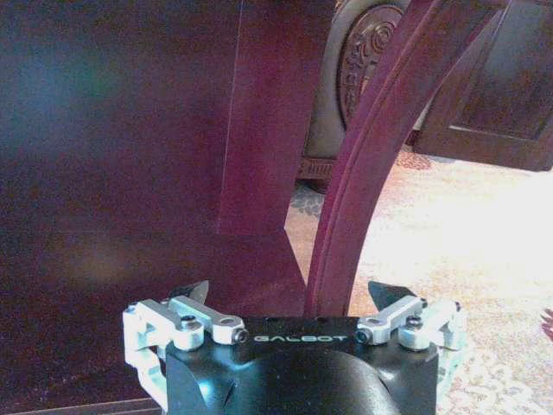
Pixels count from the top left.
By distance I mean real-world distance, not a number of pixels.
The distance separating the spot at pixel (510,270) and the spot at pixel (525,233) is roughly 33 centimetres.
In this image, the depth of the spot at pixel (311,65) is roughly 73 centimetres.
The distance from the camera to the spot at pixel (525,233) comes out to 132 centimetres.
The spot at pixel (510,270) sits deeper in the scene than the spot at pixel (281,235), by 17 centimetres.
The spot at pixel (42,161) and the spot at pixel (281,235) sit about 58 centimetres from each other.
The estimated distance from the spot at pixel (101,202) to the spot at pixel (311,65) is 56 centimetres.
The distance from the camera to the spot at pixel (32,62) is 61 centimetres.
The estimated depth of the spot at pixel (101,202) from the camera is 77 centimetres.
